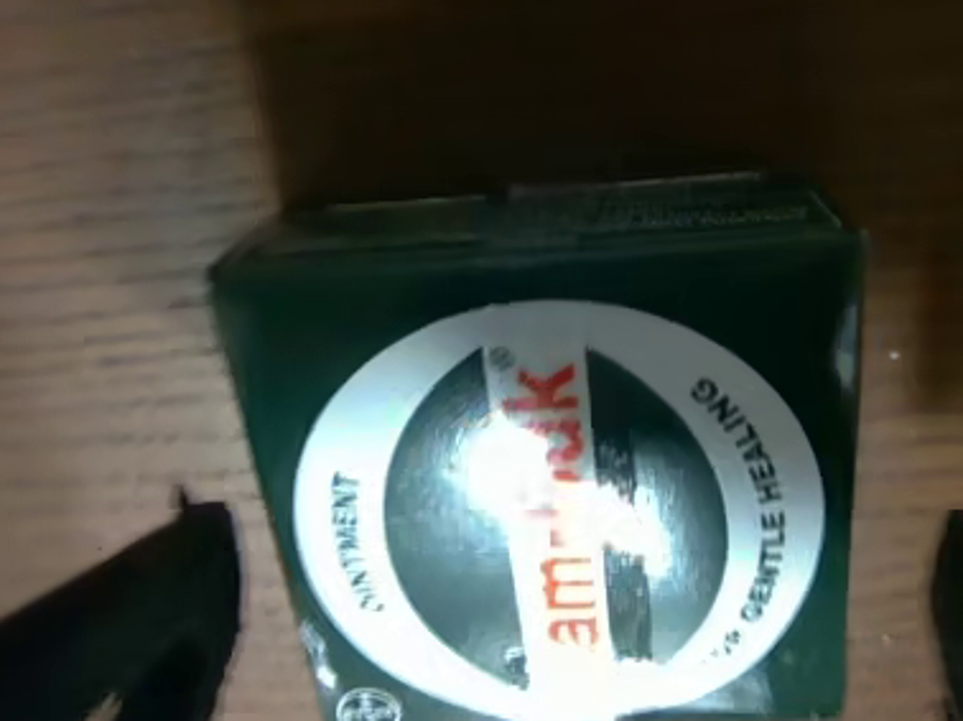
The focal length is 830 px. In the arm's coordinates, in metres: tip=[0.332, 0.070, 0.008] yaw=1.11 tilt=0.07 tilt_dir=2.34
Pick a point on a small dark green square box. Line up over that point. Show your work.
Small dark green square box: pixel (541, 454)
Going straight down, the gripper lands at: (581, 574)
Error right in the image ≈ -0.004 m
Error up in the image ≈ 0.021 m
Image right, in the arm's axes = (cos(yaw), sin(yaw)) = (cos(1.11), sin(1.11)) = (0.445, 0.896)
Image up, in the arm's axes = (-sin(yaw), cos(yaw)) = (-0.896, 0.445)
Move = error right × image right + error up × image up = -0.004 × (0.445, 0.896) + 0.021 × (-0.896, 0.445) = (-0.021, 0.006) m
New position = tip + move = (0.332, 0.070) + (-0.021, 0.006) = (0.311, 0.076) m
Distance to move = √((-0.021)² + 0.006²) = 0.022 m
Lined up already (within 0.02 m)? 0.022 ≥ 0.02, so no
